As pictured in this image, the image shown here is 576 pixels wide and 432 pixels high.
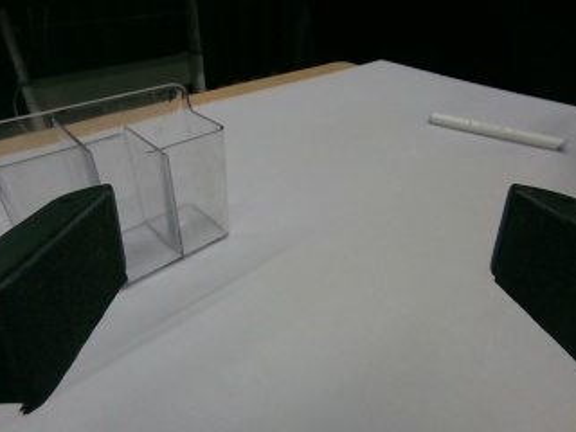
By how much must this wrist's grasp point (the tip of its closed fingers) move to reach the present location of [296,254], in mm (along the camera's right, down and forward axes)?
(-2, 21, 169)

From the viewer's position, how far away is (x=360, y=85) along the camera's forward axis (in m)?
0.631

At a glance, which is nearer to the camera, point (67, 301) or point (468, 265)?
point (67, 301)

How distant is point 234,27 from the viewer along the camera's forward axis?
2.151 meters

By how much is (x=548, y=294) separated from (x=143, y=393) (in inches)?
7.08

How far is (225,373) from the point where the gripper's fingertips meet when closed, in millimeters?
122

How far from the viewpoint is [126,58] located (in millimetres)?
1804

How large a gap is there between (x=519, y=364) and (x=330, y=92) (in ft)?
1.555

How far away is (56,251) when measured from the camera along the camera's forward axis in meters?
0.061

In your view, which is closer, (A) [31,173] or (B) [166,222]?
(A) [31,173]

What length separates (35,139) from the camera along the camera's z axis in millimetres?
228

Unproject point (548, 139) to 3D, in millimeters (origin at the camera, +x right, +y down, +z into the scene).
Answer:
(290, -85, 439)

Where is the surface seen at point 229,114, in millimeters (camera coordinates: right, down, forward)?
(-77, -133, 507)

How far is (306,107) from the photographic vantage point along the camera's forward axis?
0.537 metres

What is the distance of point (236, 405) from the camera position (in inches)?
7.32

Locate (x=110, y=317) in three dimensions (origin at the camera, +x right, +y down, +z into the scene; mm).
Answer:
(-105, 60, 228)

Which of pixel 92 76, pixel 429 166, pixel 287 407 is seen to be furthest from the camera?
pixel 92 76

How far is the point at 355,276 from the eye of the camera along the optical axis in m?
0.265

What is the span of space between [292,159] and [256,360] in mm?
242

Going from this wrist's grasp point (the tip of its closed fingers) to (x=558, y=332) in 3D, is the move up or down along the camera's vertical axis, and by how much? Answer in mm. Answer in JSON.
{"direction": "down", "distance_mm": 17}

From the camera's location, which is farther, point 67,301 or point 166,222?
point 166,222

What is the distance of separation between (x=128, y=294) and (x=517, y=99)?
60.5 cm

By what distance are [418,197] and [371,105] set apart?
9.46 inches

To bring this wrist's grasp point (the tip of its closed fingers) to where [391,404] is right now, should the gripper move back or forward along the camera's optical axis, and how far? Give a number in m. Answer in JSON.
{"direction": "forward", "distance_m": 0.077}

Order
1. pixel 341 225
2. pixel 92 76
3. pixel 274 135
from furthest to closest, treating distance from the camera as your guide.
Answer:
pixel 92 76 → pixel 274 135 → pixel 341 225

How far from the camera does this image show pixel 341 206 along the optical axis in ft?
1.102

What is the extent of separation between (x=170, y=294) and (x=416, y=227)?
194mm
